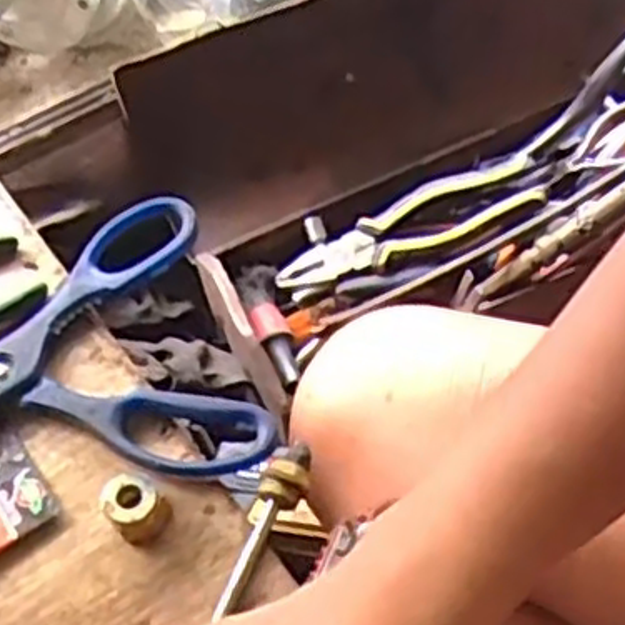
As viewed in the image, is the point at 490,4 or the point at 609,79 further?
the point at 490,4

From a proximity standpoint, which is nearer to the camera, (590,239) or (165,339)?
(590,239)

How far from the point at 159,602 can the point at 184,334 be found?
15.05 inches

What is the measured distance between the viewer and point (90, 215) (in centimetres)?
73.9

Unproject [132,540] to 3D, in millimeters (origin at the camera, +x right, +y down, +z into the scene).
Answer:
(-70, 90, 405)

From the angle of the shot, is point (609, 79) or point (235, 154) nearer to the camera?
point (609, 79)

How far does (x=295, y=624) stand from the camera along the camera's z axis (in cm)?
27.5

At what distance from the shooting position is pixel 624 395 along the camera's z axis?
0.275 m

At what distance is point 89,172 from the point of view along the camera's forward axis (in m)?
0.752

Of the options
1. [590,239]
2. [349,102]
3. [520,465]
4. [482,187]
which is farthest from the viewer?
[349,102]

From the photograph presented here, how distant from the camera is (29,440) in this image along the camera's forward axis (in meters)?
0.436

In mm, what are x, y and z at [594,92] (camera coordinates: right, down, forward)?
(198, -154, 698)

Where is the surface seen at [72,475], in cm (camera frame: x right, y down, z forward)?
(-9.9, 6.8, 42.8)

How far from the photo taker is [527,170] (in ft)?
2.390

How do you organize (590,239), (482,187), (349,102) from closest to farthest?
1. (590,239)
2. (482,187)
3. (349,102)

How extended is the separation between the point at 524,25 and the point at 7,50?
0.402m

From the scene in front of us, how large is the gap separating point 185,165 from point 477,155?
22.7 cm

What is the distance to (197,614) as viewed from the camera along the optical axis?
390mm

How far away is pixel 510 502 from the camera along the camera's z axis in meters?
0.262

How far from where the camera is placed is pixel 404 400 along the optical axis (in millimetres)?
444

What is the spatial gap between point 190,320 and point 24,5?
248mm

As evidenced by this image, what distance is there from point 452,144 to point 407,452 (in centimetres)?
42.5

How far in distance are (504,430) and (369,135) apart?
0.566 m
